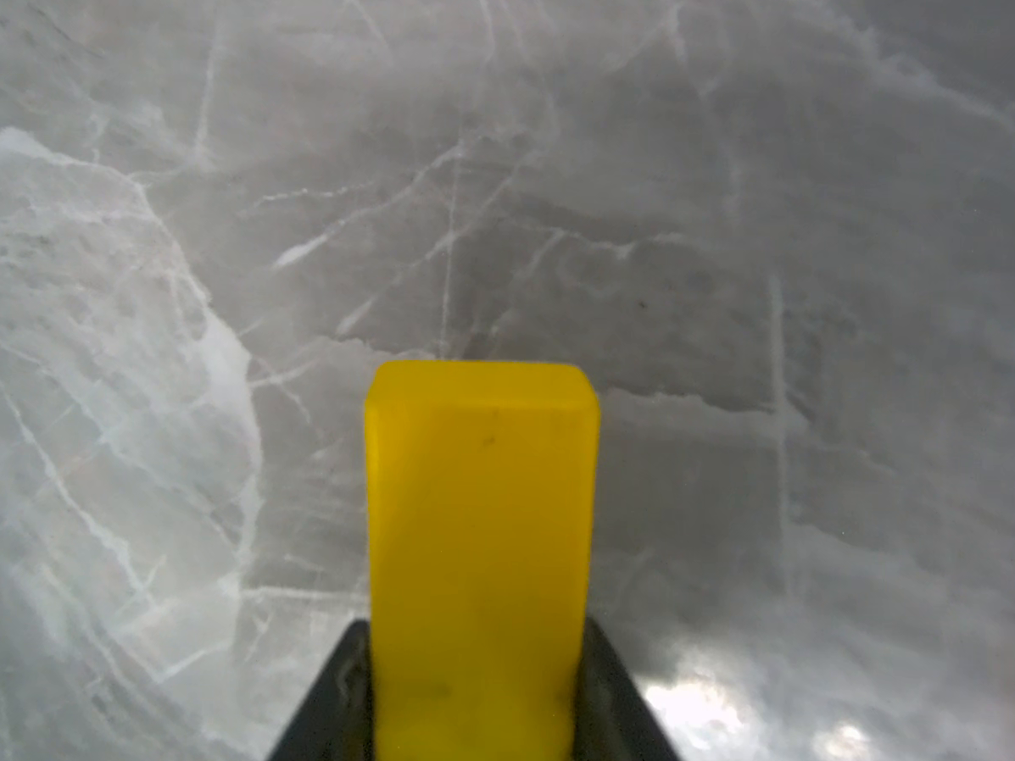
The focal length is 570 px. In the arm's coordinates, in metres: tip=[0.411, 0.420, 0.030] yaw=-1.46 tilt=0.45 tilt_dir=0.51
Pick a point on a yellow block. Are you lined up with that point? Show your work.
Yellow block: at (472, 689)
Where the gripper would land: (451, 654)
Error right in the image ≈ 0.006 m
Error up in the image ≈ 0.004 m
Image right, in the arm's axes = (cos(yaw), sin(yaw)) = (cos(-1.46), sin(-1.46)) = (0.111, -0.994)
Image up, in the arm's axes = (-sin(yaw), cos(yaw)) = (0.994, 0.111)
Move = error right · image right + error up · image up = 0.006 · (0.111, -0.994) + 0.004 · (0.994, 0.111) = (0.005, -0.006) m
New position = tip + move = (0.411, 0.420) + (0.005, -0.006) = (0.416, 0.414) m
Distance to move = √(0.005² + (-0.006)²) = 0.008 m
Lined up (within 0.02 m)? 0.008 < 0.02, so yes
